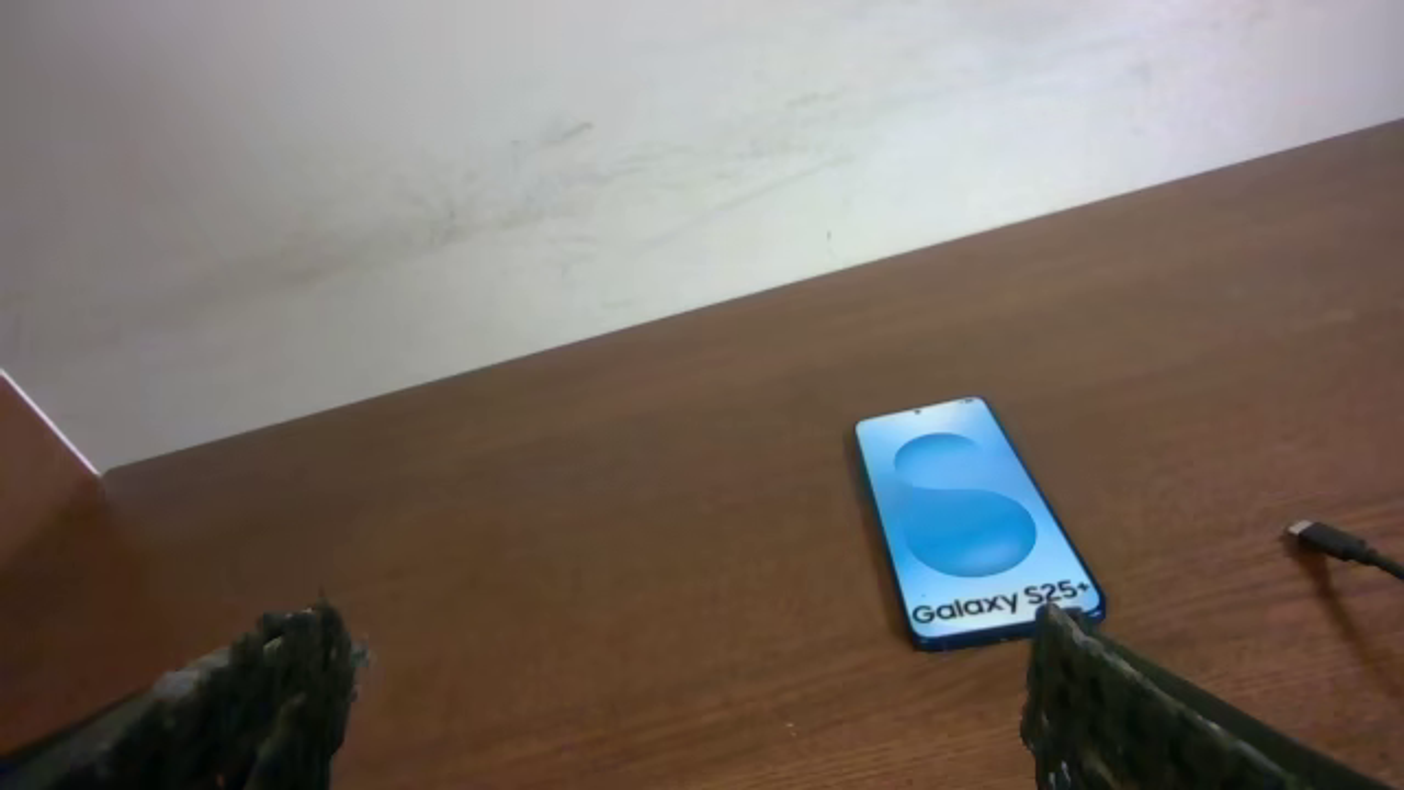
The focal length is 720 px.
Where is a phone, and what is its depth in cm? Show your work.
Location: (988, 562)
Edge pixels: (887, 545), (1046, 502)
Size in pixels = √((1046 − 887)² + (545 − 502)²) = 165 px
Physical size ≈ 7.4 cm
Depth = focal length × physical size / size in pixels = 720 × 7.4 / 165 = 32.3 cm
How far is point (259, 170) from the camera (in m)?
0.549
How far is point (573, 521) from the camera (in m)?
0.417
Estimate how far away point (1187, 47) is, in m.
0.556
